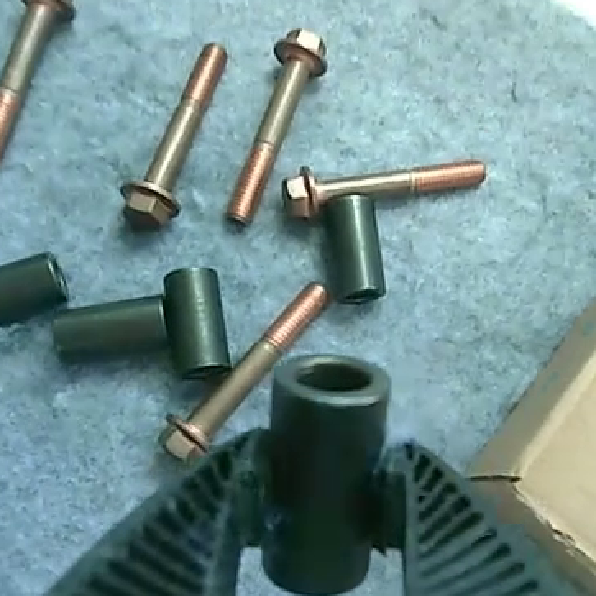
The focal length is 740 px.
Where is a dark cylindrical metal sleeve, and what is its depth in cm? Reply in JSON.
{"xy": [324, 444], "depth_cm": 11.7}
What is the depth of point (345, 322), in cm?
26.0
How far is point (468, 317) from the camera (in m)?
0.265
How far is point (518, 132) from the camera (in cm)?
28.8
